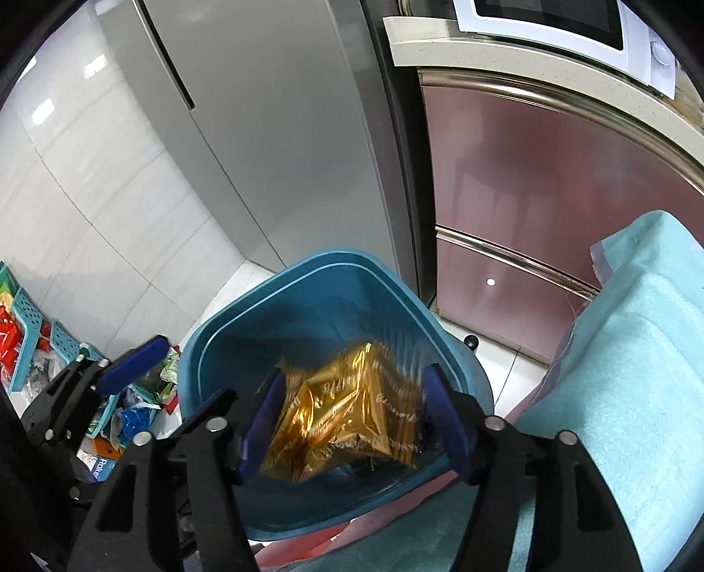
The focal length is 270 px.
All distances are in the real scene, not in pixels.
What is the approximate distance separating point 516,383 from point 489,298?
0.30 m

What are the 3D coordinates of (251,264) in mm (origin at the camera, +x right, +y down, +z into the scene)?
(-507, -205, 1267)

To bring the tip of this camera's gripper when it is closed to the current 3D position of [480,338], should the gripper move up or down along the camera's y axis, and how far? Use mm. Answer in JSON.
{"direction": "down", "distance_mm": 63}

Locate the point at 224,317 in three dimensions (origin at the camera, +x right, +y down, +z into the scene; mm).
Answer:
(-113, 10, 219)

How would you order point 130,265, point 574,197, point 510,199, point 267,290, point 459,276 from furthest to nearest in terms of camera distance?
point 130,265, point 459,276, point 510,199, point 574,197, point 267,290

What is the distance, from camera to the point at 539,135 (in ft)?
0.84

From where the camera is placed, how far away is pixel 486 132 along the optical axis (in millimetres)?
306

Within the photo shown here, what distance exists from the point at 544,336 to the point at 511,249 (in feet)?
0.94

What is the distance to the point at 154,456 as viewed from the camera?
53 millimetres

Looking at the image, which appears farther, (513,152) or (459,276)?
(459,276)

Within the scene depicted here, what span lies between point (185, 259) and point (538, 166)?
1.26 meters

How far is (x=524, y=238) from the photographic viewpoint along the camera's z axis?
1.349ft

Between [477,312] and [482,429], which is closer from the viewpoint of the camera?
[482,429]

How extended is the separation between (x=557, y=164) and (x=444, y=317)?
58.4 cm

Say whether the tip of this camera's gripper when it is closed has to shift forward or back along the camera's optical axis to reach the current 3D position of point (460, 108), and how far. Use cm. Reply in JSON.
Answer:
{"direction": "forward", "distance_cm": 16.6}

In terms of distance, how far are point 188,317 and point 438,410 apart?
135.7cm

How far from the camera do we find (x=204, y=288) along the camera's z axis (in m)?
1.17

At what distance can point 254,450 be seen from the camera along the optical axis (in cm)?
7.1

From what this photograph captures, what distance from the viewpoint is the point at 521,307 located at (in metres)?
0.54

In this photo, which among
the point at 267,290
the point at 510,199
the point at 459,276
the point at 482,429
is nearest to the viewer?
the point at 482,429

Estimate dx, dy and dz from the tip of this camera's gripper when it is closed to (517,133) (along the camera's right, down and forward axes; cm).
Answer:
(23.5, -28.5, 14.9)

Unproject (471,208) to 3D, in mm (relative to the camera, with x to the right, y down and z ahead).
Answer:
(214, -178, 439)

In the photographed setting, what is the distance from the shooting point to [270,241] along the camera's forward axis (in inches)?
36.10

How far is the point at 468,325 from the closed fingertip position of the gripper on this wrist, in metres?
0.72

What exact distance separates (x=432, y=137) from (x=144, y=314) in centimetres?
125.8

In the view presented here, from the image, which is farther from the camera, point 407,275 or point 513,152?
point 407,275

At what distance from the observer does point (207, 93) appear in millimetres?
422
